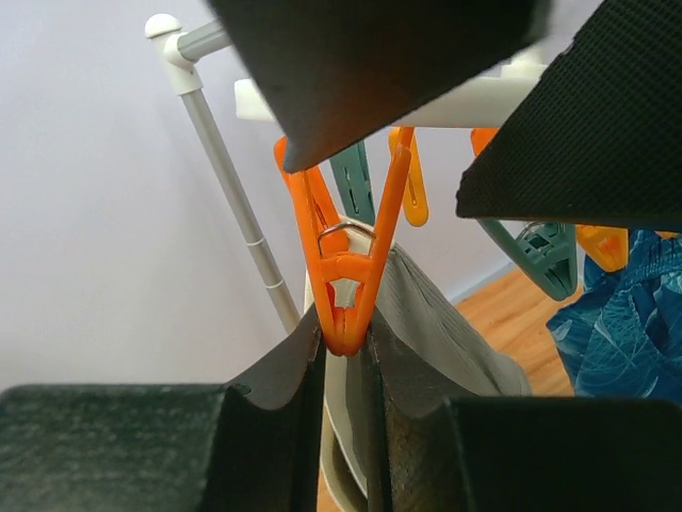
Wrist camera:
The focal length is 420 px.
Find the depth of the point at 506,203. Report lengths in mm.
approximately 91 millimetres
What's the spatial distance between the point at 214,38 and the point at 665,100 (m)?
approximately 0.380 metres
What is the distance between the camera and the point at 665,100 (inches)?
approximately 2.4 inches
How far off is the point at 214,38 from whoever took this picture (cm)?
approximately 36.0 centimetres
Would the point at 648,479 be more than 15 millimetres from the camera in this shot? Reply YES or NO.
YES
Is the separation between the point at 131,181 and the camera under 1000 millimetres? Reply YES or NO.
YES
